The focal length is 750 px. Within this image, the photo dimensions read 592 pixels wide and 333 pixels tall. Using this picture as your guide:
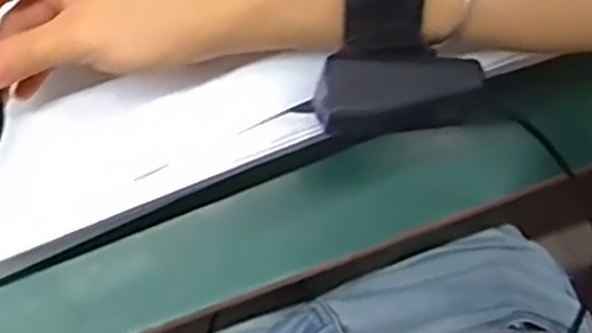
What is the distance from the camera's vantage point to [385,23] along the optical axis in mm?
324

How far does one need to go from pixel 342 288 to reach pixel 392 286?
0.037 meters

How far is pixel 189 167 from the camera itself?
0.384 metres

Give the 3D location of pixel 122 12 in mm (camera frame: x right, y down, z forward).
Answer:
(-75, -66, 313)

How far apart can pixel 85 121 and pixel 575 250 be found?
2.801 ft

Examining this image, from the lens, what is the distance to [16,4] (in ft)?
1.106

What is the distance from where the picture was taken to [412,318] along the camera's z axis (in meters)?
0.542

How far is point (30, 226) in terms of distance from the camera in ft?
1.200

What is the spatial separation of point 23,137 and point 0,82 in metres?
0.056

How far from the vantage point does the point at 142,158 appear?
38.0 cm

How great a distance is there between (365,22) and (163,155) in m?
0.127

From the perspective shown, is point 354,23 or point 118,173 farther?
point 118,173

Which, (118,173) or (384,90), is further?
(118,173)

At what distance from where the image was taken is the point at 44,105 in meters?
0.361

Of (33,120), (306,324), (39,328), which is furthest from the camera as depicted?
(306,324)

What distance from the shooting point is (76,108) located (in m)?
0.366

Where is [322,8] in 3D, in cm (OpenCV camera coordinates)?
(1.2, -7.0, 33.0)

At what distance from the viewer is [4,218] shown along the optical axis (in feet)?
1.182

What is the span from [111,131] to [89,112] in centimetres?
1.4

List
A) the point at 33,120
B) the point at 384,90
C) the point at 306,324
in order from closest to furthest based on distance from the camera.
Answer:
the point at 384,90
the point at 33,120
the point at 306,324

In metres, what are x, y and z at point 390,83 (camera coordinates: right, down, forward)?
(0.040, -0.036, 0.324)

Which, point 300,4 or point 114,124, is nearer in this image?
point 300,4
